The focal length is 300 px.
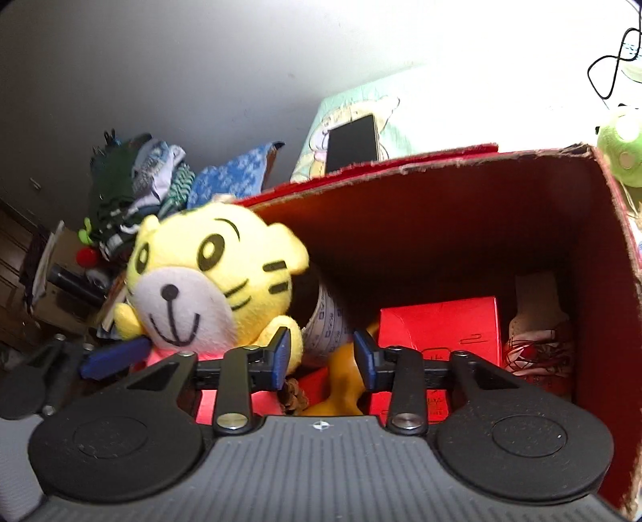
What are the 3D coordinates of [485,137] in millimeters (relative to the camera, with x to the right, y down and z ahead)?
(182, -137, 279)

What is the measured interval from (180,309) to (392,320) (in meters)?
0.131

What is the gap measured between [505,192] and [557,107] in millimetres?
265

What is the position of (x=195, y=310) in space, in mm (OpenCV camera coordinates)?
(-70, 28, 153)

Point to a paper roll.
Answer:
[329, 325]

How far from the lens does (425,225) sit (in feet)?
0.556

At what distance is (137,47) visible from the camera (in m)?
0.427

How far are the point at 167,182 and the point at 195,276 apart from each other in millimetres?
504

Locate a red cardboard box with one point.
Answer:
[594,306]

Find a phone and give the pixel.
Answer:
(353,140)

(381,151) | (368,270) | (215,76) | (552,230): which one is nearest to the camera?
(552,230)

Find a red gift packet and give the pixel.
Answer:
(441, 325)

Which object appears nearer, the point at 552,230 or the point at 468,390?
the point at 468,390

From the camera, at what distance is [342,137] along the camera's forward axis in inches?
15.54

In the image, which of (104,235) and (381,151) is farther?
(104,235)

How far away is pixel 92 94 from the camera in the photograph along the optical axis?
53.0 cm

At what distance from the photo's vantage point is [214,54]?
0.456 meters

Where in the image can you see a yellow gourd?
[346,381]

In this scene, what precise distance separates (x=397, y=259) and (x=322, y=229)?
0.059m

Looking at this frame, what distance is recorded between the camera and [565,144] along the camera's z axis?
0.217 metres

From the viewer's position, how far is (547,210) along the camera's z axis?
0.128 metres

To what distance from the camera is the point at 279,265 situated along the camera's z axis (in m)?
0.170

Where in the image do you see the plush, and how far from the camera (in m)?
[200, 281], 0.152 m
